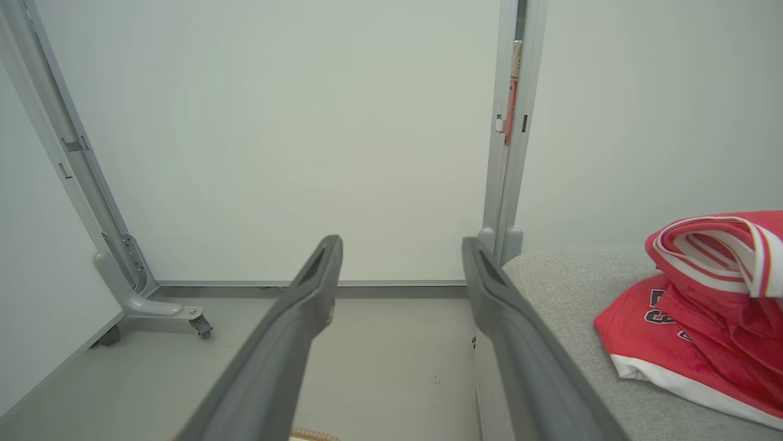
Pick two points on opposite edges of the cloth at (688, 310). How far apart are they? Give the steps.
True span ≈ 14.1 cm
Edge pixels: (688, 218), (688, 399)
Span in pixels = 399 − 218 = 181 px
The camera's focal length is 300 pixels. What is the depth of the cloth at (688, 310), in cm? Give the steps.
Depth = focal length × true span ÷ span in pixels = 300 × 14.1 ÷ 181 = 23.4 cm
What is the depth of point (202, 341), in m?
0.757
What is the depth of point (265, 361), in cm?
6.3
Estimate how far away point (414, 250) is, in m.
0.769
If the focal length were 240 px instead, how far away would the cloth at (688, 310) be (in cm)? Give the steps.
Depth = focal length × true span ÷ span in pixels = 240 × 14.1 ÷ 181 = 18.7 cm
